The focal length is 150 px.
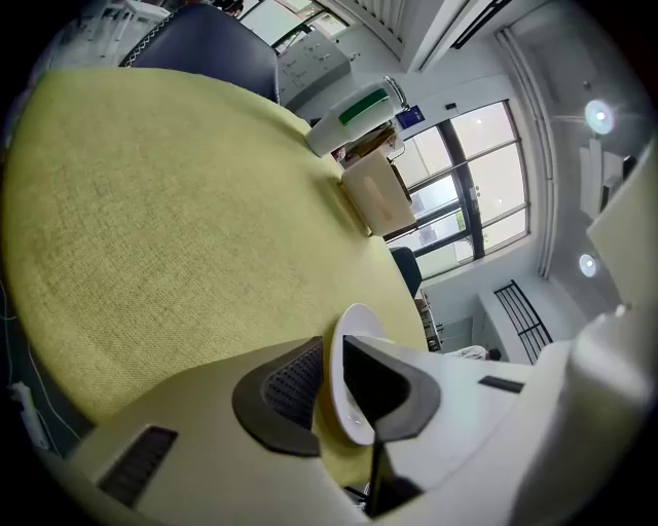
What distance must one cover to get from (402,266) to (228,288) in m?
0.826

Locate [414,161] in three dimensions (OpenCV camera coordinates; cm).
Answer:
(167.2, -202.0, 260.6)

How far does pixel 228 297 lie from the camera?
0.250ft

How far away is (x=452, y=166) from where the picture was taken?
2424 millimetres

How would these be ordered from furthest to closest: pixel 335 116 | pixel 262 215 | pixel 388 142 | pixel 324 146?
pixel 388 142 → pixel 324 146 → pixel 335 116 → pixel 262 215

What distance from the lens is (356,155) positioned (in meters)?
2.158

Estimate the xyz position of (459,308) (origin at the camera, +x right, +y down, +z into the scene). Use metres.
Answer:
(3.980, 1.467, 3.980)

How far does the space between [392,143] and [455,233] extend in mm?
2624

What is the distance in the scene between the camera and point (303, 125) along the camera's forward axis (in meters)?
0.353

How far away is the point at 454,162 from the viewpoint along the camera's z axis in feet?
7.801

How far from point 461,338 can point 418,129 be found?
22.404 feet

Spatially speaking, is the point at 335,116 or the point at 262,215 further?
the point at 335,116

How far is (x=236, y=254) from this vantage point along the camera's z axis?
0.090 metres

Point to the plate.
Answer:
(355, 322)

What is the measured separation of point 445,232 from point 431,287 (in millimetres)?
1493

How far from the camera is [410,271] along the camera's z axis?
2.655 feet

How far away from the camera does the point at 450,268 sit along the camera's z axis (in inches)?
144.78

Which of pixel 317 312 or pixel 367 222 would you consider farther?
pixel 367 222
